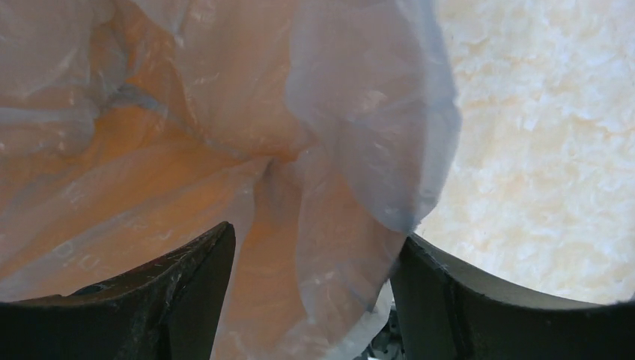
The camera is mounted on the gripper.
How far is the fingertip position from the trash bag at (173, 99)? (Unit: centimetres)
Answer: 21.2 cm
